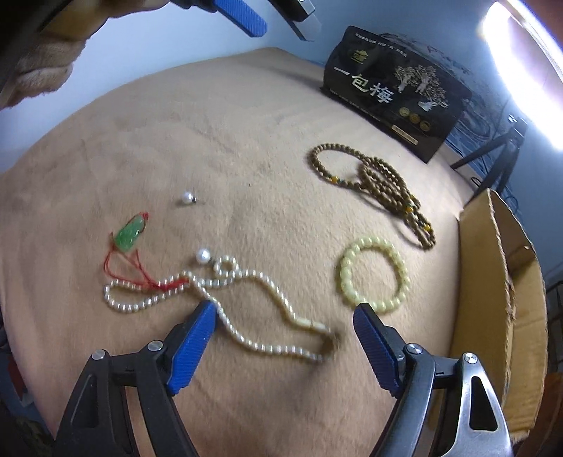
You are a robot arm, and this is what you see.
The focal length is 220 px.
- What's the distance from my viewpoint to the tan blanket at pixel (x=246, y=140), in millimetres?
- 193 mm
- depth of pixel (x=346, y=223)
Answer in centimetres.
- 16.4 cm
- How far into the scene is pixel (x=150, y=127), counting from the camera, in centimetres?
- 18.3 cm
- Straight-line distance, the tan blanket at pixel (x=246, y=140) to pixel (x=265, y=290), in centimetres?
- 14.8 cm
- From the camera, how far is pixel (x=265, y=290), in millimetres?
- 126 mm
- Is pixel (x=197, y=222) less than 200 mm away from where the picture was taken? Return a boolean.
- True
